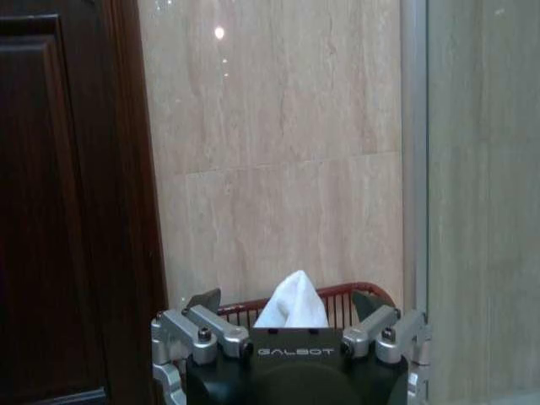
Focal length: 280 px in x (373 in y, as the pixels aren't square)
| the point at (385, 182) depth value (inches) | 21.6 |
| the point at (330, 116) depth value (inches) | 20.6 |
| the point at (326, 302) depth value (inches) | 21.4 |
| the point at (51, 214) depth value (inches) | 23.3 |
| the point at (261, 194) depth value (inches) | 20.6 |
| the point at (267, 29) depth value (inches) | 19.5 |
